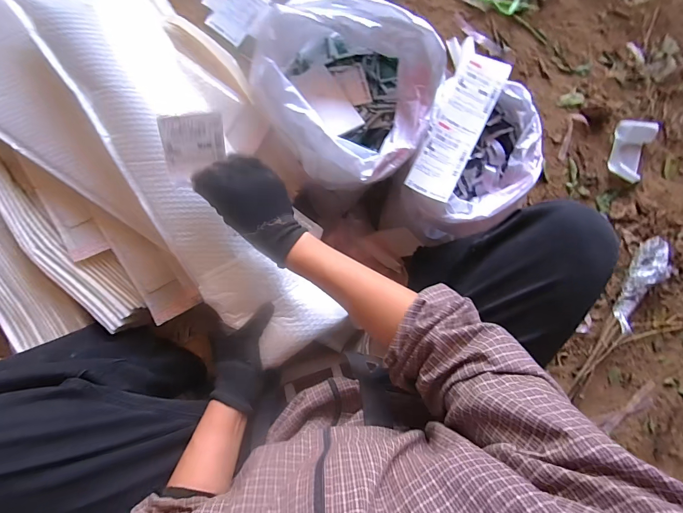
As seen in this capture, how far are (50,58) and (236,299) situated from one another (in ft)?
1.372

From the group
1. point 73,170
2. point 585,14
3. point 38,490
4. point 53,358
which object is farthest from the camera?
point 585,14

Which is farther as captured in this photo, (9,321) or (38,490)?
(9,321)

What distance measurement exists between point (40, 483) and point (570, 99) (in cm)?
114.5

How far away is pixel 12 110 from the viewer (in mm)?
521

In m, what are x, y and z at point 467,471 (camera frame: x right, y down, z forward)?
(0.087, 0.149, 0.239)

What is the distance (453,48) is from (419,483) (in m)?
0.856

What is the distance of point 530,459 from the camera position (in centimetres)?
23.6

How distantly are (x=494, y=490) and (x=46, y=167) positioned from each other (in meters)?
0.686

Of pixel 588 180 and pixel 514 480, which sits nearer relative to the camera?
pixel 514 480

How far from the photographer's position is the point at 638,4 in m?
0.826

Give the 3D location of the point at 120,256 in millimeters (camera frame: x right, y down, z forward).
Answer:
(-362, 0, 566)

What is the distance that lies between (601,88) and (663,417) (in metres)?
0.855

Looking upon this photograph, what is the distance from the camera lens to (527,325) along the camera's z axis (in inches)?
16.43

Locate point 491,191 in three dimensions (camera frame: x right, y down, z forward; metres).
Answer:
(0.286, -0.124, 0.659)

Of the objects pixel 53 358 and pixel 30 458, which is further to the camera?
pixel 53 358

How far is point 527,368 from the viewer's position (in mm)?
316

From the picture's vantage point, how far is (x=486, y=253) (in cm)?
46.5

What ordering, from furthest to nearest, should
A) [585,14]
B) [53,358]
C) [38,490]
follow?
[585,14]
[53,358]
[38,490]

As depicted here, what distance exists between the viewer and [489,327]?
34.6 centimetres

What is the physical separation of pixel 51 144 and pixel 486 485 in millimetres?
693

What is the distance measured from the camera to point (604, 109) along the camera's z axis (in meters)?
0.824

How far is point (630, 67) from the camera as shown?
83.5 cm
